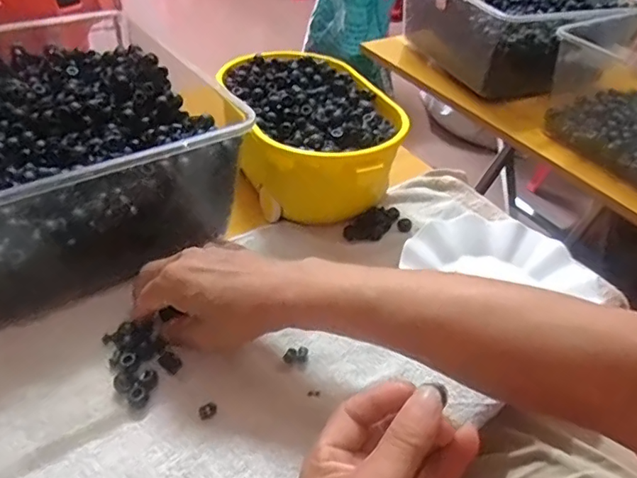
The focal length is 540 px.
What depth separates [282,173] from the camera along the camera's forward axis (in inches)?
20.56

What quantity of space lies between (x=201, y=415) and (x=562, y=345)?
0.835ft

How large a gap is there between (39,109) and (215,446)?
364mm

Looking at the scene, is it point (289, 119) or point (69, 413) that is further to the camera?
point (289, 119)

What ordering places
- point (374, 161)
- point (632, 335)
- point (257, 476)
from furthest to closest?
point (374, 161) > point (257, 476) > point (632, 335)

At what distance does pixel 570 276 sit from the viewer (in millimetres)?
538

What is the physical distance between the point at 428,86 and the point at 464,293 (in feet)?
2.057

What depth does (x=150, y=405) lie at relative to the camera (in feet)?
1.319

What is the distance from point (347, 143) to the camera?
20.86 inches

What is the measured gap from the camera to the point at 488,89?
85.4 centimetres

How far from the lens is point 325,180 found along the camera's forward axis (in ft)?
1.668

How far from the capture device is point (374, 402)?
11.91 inches

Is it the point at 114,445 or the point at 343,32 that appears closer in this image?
the point at 114,445

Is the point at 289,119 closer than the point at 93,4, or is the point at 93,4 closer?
the point at 289,119

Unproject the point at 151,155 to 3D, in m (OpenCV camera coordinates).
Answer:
(-0.126, -0.063, 0.406)

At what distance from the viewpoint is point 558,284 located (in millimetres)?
537

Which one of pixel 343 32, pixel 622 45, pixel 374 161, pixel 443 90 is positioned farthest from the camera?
pixel 343 32

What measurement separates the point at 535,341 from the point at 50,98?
1.619 feet

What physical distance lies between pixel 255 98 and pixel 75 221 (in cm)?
24.5

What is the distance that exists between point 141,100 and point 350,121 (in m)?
0.214

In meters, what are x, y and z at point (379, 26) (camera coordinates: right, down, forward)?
(0.188, -0.652, 1.648)

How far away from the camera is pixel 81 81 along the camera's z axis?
0.554 m

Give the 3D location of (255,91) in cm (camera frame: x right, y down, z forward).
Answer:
(-6.9, -16.1, 58.7)
